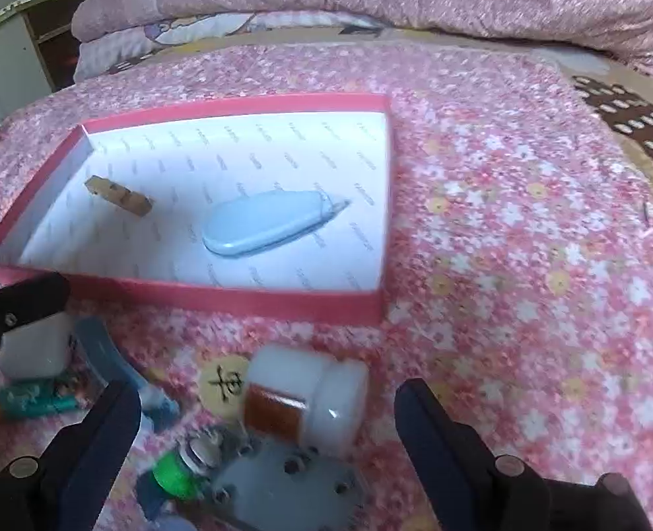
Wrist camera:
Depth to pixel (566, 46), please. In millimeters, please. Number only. 568
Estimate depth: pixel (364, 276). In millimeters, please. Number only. 217
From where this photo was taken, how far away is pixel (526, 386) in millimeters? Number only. 169
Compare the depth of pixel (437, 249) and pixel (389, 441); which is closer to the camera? pixel (389, 441)
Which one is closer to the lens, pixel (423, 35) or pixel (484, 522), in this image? pixel (484, 522)
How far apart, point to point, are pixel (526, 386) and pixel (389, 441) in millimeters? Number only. 70
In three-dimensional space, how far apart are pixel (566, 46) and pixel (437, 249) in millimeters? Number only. 646
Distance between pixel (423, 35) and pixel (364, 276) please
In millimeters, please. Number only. 591
